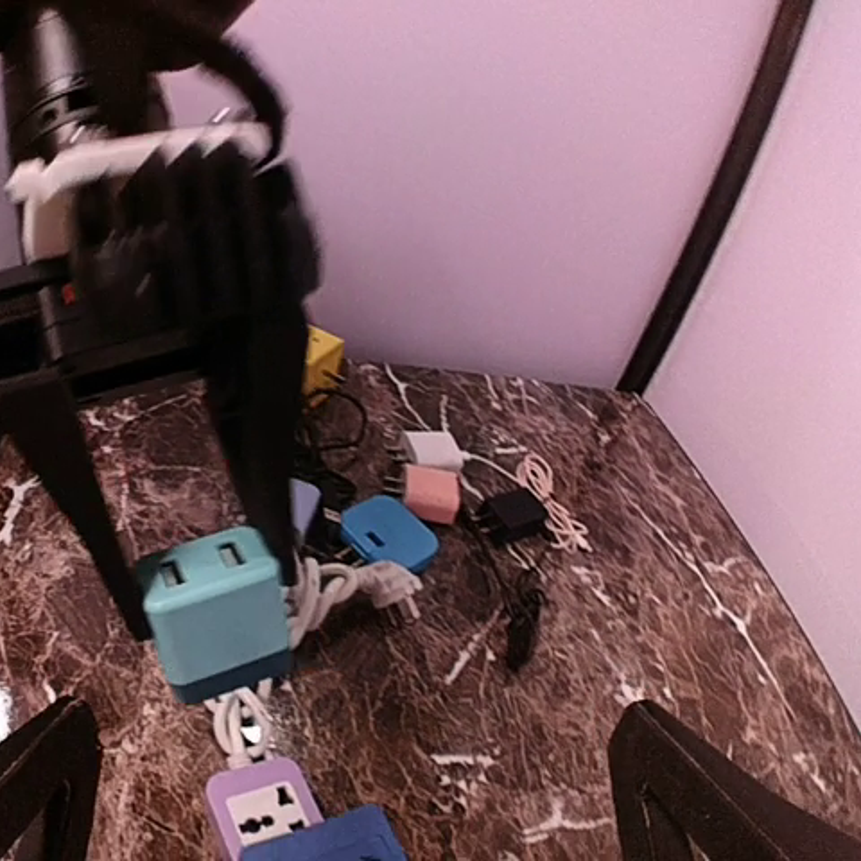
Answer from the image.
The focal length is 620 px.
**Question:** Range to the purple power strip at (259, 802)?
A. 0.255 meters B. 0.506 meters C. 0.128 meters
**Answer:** A.

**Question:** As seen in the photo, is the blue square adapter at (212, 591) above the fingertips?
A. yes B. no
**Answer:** A.

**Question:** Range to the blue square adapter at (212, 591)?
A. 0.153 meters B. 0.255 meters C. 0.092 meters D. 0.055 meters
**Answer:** A.

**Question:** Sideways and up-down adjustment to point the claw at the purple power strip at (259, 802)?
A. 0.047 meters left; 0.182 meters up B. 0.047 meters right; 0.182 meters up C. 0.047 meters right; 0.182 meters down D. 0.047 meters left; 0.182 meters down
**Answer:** D.

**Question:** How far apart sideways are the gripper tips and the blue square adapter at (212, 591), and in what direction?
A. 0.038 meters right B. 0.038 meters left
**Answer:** B.

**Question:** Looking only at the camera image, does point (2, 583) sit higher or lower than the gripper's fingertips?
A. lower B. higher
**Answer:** B.

